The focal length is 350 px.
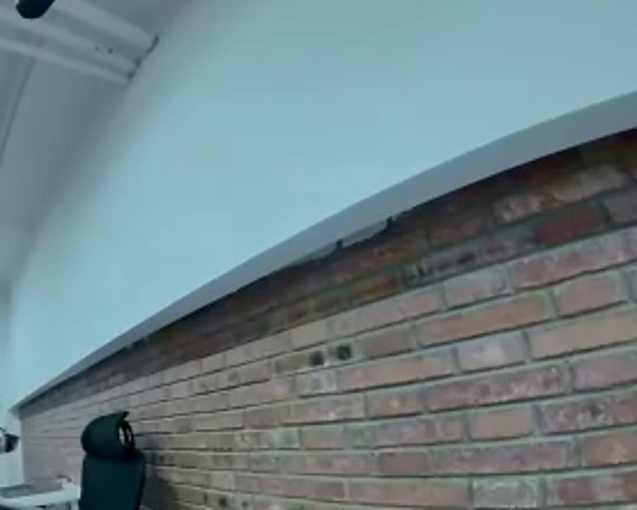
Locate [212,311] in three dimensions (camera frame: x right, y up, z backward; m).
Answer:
(-0.314, -0.160, -0.996)

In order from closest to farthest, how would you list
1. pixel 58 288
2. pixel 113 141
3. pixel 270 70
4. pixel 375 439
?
pixel 375 439 → pixel 270 70 → pixel 113 141 → pixel 58 288

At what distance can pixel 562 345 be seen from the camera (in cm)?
48.7

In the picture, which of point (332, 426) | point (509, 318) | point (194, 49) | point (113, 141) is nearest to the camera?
point (509, 318)

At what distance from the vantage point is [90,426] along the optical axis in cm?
103.9

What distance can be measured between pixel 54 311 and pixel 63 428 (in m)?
0.82

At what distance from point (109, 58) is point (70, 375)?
5.579 ft

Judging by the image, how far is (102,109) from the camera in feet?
6.13

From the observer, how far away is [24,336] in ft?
7.68

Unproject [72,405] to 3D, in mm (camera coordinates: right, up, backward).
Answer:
(-1514, -851, -1667)

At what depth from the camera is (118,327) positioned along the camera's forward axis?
43.36 inches

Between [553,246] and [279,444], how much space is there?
2.261 feet

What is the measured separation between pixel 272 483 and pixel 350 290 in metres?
0.50

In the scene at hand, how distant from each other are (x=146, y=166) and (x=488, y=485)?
1.39 metres

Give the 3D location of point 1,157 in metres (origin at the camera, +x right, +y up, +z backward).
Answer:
(-2.338, 0.924, -2.102)

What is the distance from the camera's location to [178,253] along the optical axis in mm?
940

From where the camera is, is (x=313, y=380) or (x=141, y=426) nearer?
(x=313, y=380)

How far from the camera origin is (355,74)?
0.70m

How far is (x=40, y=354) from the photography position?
184.1 cm

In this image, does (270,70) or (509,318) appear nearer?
(509,318)

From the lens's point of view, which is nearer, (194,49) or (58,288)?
(194,49)

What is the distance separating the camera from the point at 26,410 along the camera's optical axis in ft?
8.66

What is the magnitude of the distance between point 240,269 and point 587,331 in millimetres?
680
